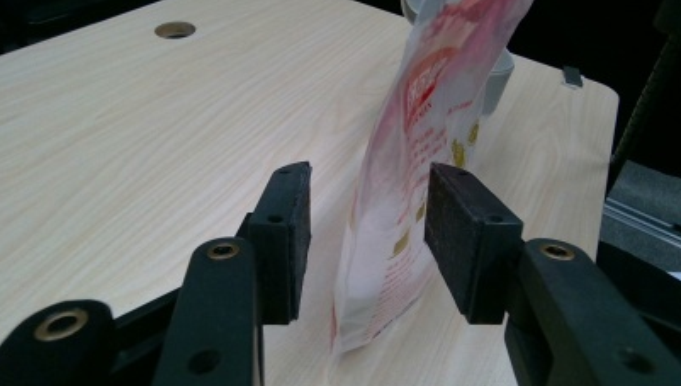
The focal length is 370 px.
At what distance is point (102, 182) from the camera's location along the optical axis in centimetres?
29.2

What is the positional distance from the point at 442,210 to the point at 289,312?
4.7 cm

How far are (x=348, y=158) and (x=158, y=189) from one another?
6.28 inches

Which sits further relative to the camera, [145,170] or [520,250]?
[145,170]

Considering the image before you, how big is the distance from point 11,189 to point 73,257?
3.57 inches

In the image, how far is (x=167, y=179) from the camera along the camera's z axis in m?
0.30

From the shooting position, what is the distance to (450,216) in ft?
0.30

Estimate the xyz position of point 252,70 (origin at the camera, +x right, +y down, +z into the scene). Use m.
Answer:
(-0.100, -0.139, 0.420)

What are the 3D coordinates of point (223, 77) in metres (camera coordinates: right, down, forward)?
(-0.128, -0.127, 0.406)

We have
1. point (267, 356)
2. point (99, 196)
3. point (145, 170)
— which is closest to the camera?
point (267, 356)

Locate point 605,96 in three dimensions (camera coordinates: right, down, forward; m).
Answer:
(0.330, -0.121, 0.451)

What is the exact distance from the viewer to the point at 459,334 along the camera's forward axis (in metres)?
0.23

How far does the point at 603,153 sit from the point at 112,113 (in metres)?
0.49

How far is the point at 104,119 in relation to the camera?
1.124ft

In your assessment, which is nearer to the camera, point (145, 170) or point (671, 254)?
point (145, 170)

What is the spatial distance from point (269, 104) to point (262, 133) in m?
0.05

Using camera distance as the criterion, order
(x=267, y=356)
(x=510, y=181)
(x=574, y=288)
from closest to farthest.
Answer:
(x=574, y=288)
(x=267, y=356)
(x=510, y=181)

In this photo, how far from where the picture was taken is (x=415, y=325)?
0.770ft

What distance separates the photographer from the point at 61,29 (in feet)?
3.14

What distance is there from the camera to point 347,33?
1.654 feet

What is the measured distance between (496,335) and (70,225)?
0.30 m

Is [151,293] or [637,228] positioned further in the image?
[637,228]

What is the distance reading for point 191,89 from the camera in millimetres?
387
